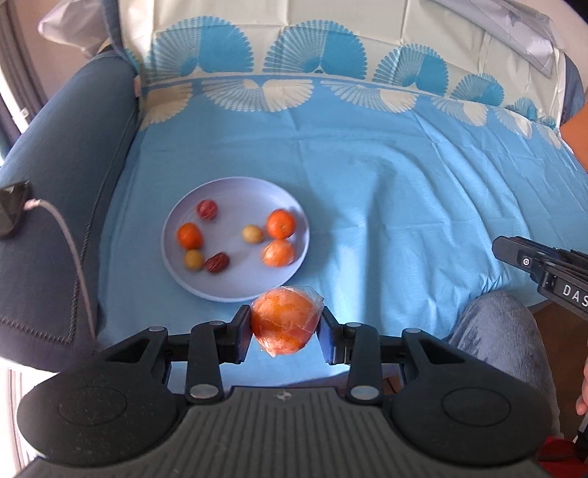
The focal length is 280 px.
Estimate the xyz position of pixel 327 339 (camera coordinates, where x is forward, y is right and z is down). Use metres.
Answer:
(0.111, 0.017, 0.040)

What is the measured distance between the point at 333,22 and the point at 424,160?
0.40 metres

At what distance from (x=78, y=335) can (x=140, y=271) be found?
0.394 feet

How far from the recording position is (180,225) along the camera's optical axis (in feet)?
1.17

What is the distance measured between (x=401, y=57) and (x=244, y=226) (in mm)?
637

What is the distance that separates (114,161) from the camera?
400 millimetres

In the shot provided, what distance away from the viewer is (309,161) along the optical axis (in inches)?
18.13

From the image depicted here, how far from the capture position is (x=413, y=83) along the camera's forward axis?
62.4 centimetres

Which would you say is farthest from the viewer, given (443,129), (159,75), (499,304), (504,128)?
(504,128)

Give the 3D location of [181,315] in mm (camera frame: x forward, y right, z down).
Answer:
(304, -125, 84)

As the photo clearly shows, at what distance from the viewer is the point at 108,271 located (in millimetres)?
305

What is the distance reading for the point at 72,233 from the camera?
0.888 ft

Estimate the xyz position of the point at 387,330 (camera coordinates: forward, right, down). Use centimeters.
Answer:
(31.2, 12.6, 10.5)

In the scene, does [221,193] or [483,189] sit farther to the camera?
[483,189]

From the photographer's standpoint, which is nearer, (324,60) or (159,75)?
(159,75)

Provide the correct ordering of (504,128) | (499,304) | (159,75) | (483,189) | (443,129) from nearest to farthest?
(499,304), (483,189), (159,75), (443,129), (504,128)

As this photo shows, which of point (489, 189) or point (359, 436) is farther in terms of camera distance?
point (489, 189)

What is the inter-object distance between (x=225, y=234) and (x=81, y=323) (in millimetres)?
226

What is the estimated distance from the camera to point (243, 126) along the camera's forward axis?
19.71 inches

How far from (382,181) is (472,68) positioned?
62.6 centimetres

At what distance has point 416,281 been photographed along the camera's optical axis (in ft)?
1.13

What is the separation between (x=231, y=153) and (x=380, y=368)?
454mm

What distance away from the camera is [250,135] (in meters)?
0.49
